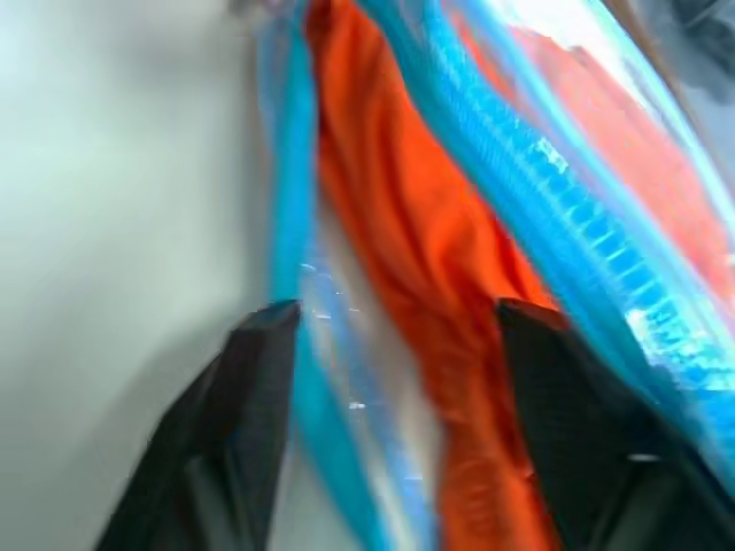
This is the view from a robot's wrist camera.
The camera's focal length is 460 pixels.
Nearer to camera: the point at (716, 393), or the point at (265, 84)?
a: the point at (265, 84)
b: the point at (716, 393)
b
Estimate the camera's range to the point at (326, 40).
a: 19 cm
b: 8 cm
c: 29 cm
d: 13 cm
d
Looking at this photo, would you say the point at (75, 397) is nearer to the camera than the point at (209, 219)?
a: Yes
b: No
a
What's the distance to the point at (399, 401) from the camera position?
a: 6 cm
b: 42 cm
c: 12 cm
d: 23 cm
c
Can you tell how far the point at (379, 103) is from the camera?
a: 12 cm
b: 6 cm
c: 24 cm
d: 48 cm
a
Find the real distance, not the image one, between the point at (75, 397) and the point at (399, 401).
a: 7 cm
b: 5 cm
a
